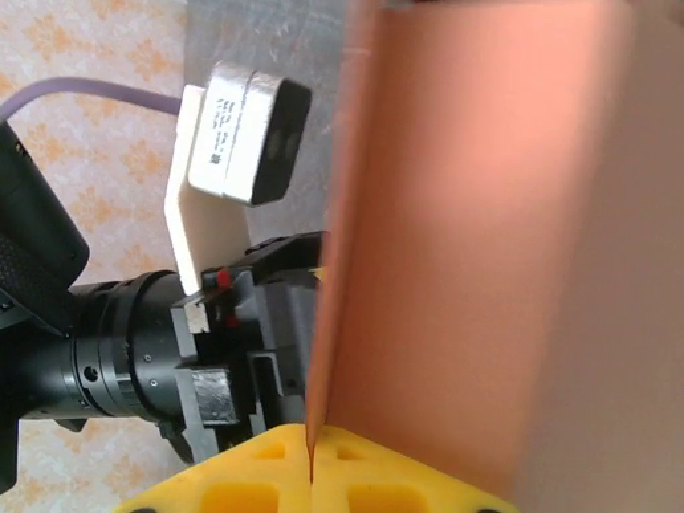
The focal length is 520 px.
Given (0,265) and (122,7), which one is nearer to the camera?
(0,265)

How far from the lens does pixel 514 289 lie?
0.270ft

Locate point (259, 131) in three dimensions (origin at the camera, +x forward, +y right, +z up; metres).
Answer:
(0.154, -0.025, 0.037)

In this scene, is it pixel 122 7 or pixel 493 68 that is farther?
pixel 122 7

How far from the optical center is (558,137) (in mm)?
78

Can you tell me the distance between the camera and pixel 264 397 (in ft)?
0.54

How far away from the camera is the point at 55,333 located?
18.9cm

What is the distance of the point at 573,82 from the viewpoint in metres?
0.08

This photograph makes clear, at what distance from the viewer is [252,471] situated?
0.238 feet

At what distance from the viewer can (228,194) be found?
0.16 metres

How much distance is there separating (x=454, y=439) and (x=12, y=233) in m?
0.15

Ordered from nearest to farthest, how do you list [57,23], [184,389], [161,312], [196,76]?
[184,389]
[161,312]
[196,76]
[57,23]

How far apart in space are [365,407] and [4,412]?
180 millimetres

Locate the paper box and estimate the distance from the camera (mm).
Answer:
(509, 235), 82 mm

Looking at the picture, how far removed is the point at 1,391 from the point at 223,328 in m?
0.11

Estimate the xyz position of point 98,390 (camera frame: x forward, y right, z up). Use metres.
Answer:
(0.189, -0.091, -0.050)

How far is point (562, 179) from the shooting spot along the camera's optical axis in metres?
0.08

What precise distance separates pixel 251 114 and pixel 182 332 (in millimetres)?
69
